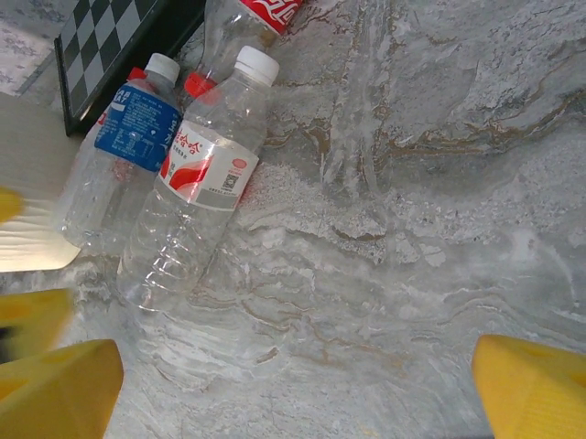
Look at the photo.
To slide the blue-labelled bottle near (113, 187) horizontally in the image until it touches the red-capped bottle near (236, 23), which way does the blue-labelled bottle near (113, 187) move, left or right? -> right
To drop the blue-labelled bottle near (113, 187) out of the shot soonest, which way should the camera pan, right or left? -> right
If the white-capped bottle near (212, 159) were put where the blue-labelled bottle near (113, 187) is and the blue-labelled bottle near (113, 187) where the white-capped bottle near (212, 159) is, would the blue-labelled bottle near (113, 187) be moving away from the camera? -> no
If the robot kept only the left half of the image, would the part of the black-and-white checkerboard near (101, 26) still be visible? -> yes
